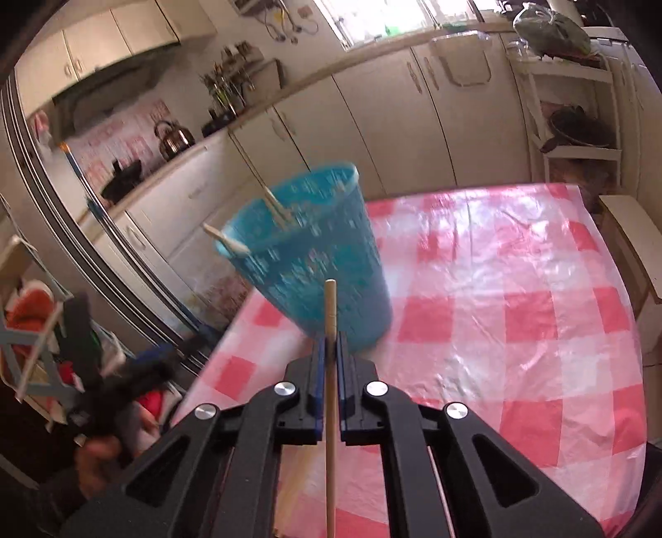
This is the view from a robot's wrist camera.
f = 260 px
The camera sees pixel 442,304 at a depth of 25.1 cm.
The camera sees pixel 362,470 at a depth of 16.2 cm.
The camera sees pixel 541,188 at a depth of 28.1 cm.
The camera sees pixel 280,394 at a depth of 8.0 cm.
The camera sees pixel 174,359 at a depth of 17.0 cm.
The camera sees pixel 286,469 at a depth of 18.3 cm.
